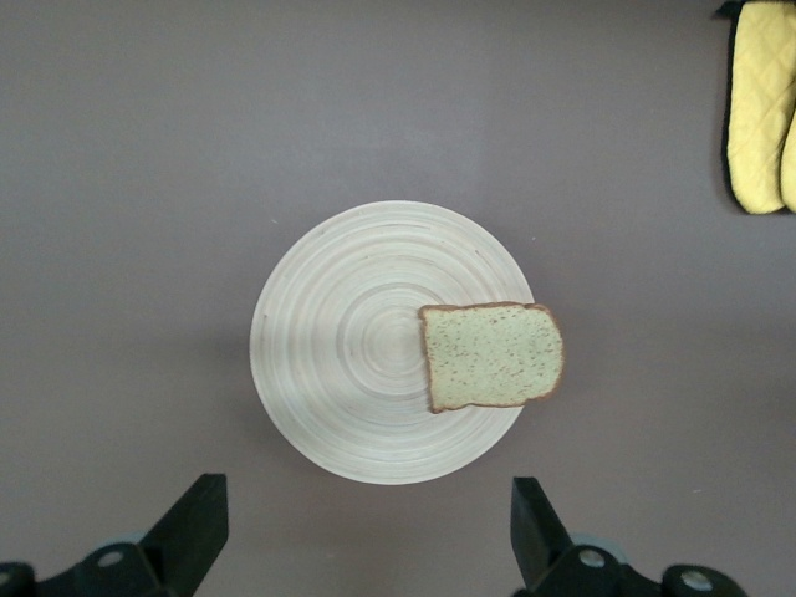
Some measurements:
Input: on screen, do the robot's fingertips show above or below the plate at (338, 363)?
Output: below
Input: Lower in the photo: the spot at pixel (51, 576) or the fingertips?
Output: the spot at pixel (51, 576)
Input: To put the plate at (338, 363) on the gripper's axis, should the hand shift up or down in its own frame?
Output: down
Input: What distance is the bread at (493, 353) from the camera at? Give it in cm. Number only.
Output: 49.7
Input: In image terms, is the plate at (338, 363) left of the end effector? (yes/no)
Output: yes
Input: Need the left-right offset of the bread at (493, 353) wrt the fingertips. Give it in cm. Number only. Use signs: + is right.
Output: 10.4
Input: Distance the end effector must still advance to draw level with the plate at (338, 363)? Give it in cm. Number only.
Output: 35.0
